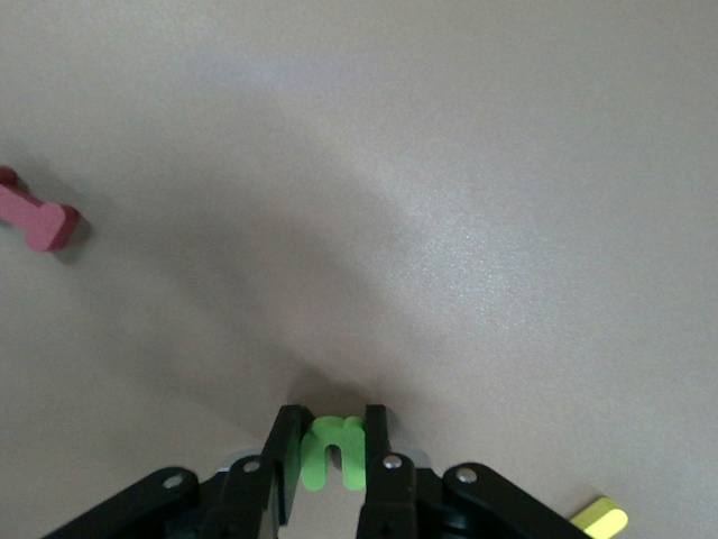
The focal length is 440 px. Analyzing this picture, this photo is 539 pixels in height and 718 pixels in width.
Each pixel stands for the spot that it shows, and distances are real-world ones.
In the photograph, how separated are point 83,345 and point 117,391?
0.066 feet

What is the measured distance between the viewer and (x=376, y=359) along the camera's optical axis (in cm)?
15.8

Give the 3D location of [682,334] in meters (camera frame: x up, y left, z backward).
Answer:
(-0.024, -0.122, -0.163)

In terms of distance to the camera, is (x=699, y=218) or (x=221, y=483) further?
(x=699, y=218)

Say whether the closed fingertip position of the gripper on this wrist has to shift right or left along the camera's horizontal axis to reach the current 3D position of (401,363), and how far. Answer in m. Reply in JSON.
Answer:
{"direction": "right", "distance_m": 0.025}

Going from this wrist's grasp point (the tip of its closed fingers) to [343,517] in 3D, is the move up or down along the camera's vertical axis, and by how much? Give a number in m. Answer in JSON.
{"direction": "down", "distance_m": 0.033}

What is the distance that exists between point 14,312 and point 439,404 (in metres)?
0.15

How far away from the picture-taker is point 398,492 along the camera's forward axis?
103mm

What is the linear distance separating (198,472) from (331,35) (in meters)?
0.16

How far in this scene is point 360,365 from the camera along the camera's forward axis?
158 millimetres

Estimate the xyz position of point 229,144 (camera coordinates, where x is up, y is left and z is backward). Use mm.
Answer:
(43, 45, -148)

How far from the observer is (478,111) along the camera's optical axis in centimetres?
15.2

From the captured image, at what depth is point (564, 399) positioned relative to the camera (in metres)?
0.16

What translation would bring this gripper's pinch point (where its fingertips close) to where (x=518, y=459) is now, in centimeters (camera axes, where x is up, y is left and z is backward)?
(-1.2, -7.1, 0.0)

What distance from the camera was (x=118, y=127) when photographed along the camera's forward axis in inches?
5.74

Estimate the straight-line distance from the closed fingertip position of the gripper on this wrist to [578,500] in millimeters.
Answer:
99

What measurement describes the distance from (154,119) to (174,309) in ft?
0.21

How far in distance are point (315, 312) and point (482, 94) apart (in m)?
0.10

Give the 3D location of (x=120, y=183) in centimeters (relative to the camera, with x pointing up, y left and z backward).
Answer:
(3.0, 8.2, -14.8)

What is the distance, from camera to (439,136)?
15.2 centimetres

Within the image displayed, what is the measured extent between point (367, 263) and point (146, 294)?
0.257 feet

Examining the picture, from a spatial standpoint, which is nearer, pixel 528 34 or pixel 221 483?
pixel 221 483

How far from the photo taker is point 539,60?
0.15 meters

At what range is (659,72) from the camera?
0.504 feet

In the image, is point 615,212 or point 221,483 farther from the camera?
point 615,212
